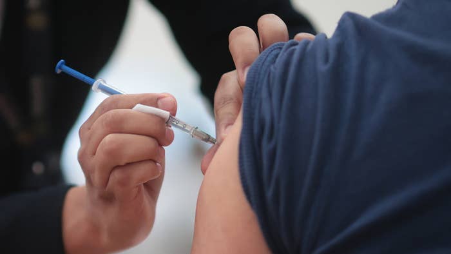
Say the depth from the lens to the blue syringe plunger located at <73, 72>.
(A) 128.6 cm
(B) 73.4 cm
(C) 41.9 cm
C
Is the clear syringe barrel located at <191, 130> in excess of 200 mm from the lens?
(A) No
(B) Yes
B
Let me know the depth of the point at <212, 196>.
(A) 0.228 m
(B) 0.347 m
B
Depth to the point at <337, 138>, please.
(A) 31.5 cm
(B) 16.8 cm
A
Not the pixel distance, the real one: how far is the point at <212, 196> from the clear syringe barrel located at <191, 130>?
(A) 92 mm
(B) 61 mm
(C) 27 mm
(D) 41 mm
B
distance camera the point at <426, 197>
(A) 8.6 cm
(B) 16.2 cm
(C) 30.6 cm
C
